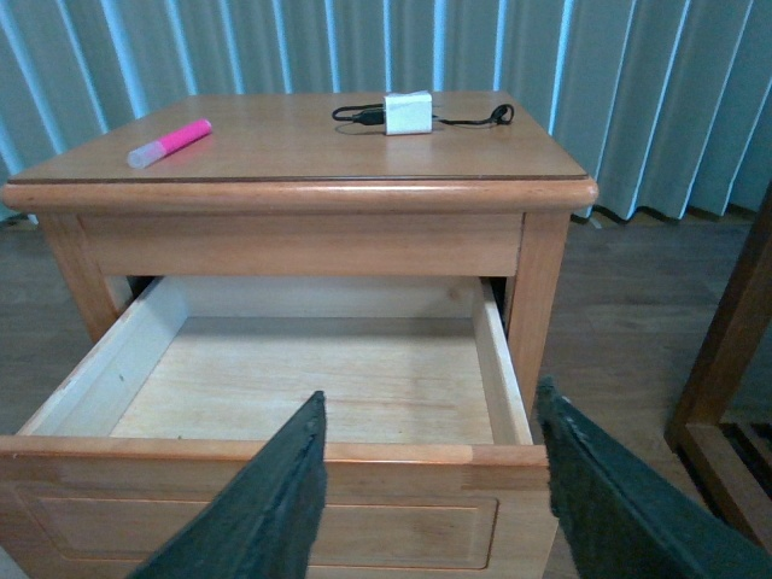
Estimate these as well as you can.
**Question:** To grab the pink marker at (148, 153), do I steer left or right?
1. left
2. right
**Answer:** 1.

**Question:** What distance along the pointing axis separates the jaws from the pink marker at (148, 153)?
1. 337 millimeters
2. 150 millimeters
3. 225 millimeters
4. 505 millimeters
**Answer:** 1.

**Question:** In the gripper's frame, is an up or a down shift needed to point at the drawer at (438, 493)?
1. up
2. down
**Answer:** 2.

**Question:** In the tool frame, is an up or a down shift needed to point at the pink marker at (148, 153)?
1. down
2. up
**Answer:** 1.

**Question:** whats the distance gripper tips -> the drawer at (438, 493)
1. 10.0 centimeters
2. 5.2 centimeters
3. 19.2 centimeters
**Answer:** 3.

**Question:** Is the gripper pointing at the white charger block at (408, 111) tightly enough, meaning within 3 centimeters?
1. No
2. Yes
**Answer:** 2.

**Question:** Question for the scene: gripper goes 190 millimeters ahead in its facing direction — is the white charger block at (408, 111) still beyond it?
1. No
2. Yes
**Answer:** 2.

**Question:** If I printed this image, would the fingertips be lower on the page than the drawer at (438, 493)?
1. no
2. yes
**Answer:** 1.

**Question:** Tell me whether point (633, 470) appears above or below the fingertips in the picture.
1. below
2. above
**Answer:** 1.

